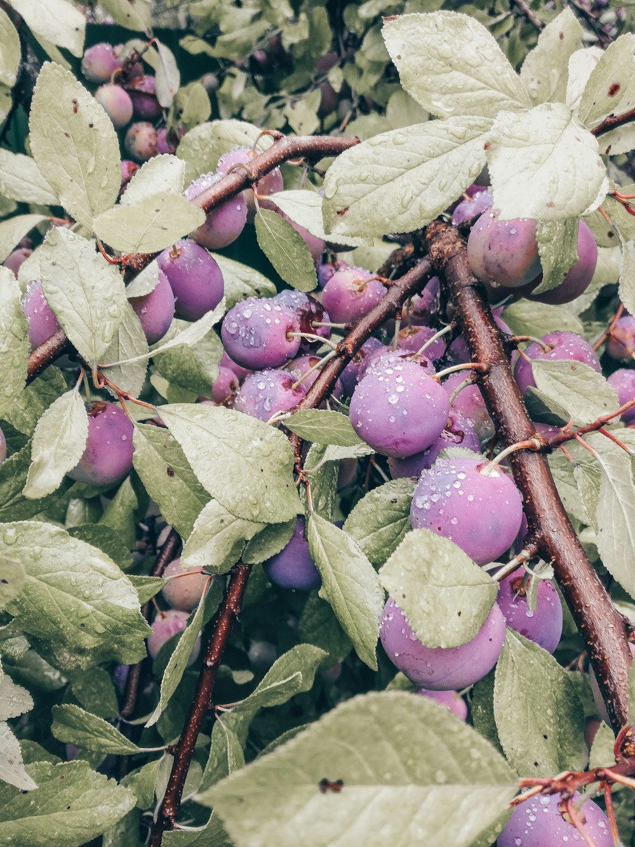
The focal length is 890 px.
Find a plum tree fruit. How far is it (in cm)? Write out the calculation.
Position in the image: (441, 657)
Edge pixels: (382, 645), (497, 657)
Size in pixels = √((497 - 382)² + (657 - 645)²) = 116 px
Physical size ≈ 3.3 cm
Distance = focal length · physical size / size in pixels = 890 · 3.3 / 116 = 25.3 cm
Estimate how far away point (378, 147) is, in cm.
26.8
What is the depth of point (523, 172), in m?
0.23
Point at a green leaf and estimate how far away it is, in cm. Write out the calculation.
Position in the image: (403, 177)
Edge pixels: (325, 216), (491, 124)
Size in pixels = √((491 - 325)² + (216 - 124)²) = 190 px
Physical size ≈ 5.7 cm
Distance = focal length · physical size / size in pixels = 890 · 5.7 / 190 = 26.7 cm
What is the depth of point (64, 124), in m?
0.27
